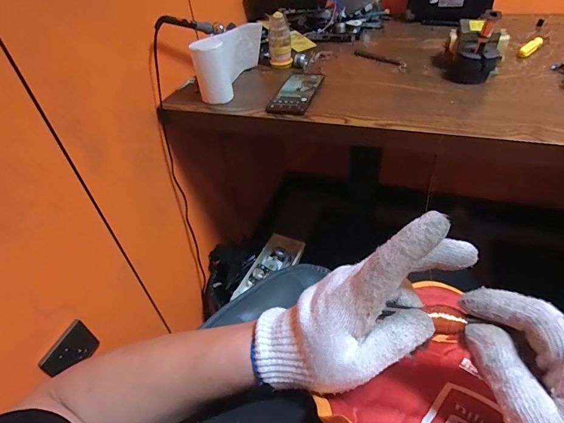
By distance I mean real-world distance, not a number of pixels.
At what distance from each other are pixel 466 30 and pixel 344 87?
0.252 metres

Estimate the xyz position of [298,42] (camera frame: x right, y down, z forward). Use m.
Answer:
(0.039, -0.409, 0.845)

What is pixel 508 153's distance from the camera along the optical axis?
3.304ft

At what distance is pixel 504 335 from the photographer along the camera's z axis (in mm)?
237

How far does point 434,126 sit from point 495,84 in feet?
0.646

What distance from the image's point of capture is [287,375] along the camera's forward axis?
0.896 feet

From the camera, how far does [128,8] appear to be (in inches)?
22.91

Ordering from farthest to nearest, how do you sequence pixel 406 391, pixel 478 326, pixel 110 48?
pixel 110 48 > pixel 406 391 > pixel 478 326

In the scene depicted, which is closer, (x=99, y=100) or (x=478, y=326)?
(x=478, y=326)

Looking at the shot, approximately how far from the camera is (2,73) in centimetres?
37.7

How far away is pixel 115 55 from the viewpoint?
609mm

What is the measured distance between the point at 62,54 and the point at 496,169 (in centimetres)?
110.5

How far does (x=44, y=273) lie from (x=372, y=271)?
1.852 ft

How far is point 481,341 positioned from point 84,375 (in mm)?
343

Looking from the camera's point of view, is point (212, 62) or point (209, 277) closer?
point (212, 62)

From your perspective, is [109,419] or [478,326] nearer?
[478,326]

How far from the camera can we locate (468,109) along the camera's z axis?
22.90 inches

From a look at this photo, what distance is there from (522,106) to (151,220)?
71.0cm

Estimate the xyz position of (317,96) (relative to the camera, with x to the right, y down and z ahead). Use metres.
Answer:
(0.065, -0.210, 0.636)

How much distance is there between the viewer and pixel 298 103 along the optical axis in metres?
0.625

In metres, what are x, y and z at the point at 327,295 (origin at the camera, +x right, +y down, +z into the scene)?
(0.034, 0.063, 0.262)

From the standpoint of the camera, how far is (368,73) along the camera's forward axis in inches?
27.66

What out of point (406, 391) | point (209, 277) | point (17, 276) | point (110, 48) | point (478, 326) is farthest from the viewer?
point (209, 277)
